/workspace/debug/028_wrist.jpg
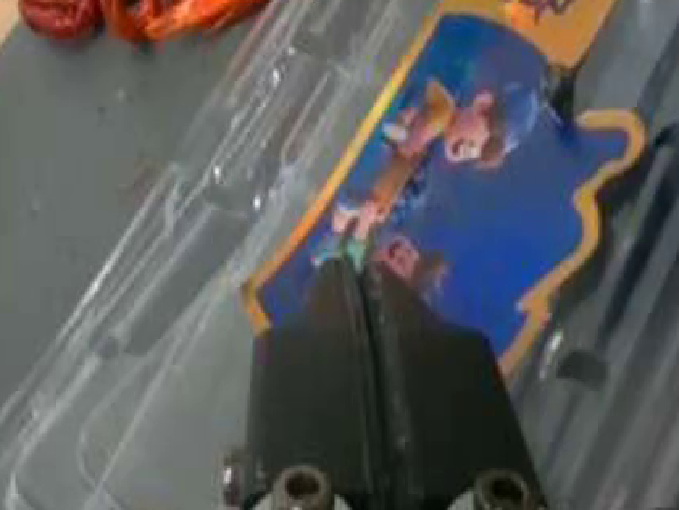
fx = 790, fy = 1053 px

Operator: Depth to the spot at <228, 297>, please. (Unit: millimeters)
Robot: 214 millimetres
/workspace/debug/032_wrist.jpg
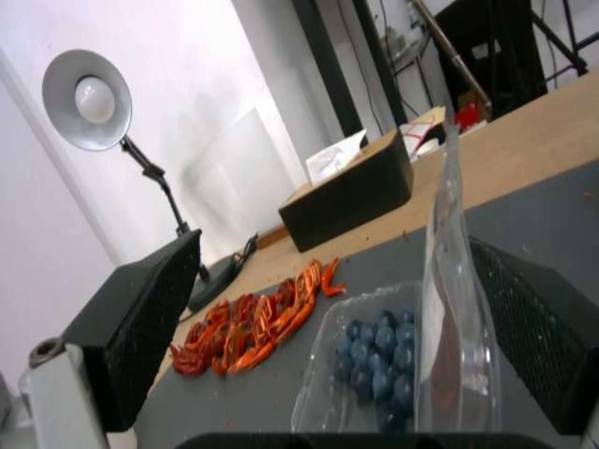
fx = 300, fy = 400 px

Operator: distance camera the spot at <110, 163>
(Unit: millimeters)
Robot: 1009 millimetres
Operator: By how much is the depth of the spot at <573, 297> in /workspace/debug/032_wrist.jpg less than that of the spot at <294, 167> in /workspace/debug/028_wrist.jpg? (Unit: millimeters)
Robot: 148 millimetres
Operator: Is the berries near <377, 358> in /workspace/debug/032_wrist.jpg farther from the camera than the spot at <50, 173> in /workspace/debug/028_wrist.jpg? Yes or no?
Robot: no
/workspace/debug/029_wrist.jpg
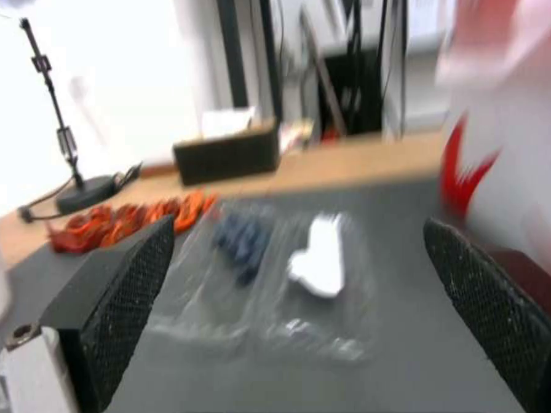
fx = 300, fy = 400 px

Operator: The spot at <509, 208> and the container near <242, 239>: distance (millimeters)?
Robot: 281 millimetres
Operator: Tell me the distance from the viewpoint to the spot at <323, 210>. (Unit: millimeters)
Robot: 467 millimetres
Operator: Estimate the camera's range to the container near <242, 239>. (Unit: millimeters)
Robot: 380 millimetres
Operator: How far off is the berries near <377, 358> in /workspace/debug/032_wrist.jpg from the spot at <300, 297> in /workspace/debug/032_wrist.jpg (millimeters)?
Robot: 190 millimetres
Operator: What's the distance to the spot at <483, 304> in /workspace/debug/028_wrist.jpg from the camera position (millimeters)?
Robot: 145 millimetres
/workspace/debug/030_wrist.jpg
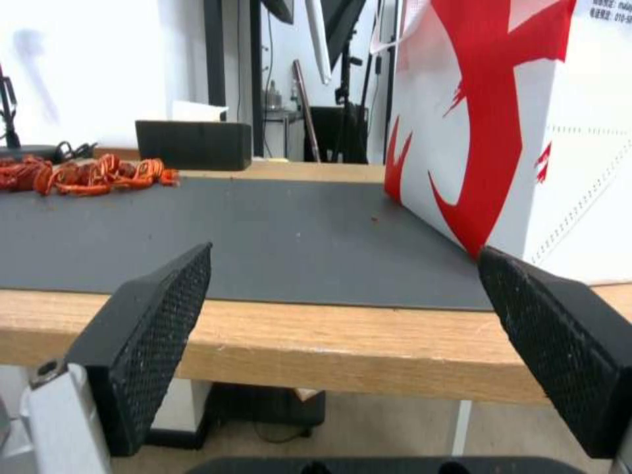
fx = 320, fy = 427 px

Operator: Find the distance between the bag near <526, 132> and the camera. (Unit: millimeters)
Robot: 223 millimetres
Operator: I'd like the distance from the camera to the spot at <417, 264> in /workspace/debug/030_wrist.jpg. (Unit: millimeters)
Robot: 284 millimetres
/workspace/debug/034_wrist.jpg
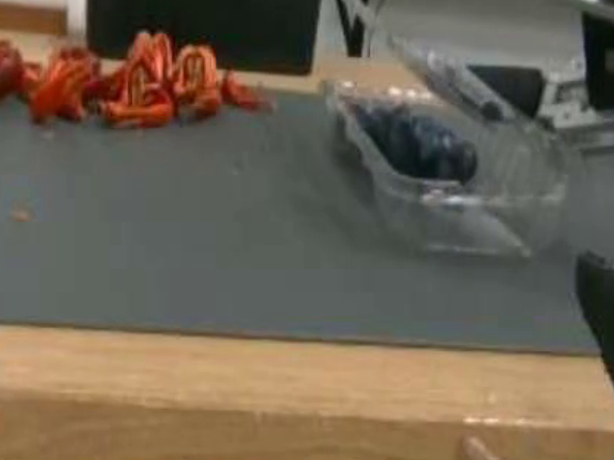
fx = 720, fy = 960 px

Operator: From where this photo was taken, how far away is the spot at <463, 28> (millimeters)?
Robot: 3237 millimetres
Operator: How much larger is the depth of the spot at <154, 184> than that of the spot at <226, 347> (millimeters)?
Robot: 130 millimetres
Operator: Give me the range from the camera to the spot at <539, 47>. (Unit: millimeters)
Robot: 3248 millimetres
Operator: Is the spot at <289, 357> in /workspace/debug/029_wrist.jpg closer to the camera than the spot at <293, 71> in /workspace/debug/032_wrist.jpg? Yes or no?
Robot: yes
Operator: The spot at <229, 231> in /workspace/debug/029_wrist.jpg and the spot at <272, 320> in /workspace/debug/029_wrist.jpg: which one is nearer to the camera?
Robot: the spot at <272, 320> in /workspace/debug/029_wrist.jpg
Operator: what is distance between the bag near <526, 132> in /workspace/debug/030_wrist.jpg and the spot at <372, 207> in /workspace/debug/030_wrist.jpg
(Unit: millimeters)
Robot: 242 millimetres
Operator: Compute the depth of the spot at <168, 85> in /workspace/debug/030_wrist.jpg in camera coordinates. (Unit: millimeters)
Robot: 831 millimetres
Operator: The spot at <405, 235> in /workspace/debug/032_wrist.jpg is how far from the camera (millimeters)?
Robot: 407 millimetres
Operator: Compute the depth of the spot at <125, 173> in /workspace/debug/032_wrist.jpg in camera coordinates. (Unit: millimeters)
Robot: 994 millimetres
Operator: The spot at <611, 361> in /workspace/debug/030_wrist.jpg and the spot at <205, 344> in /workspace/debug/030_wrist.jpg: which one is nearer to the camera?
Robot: the spot at <611, 361> in /workspace/debug/030_wrist.jpg
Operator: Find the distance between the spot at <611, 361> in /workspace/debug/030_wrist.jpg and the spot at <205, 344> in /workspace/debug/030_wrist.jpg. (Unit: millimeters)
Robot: 171 millimetres
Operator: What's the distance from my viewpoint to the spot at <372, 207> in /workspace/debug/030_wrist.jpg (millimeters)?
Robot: 454 millimetres
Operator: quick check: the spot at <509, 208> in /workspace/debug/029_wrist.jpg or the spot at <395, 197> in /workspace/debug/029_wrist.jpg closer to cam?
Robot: the spot at <509, 208> in /workspace/debug/029_wrist.jpg
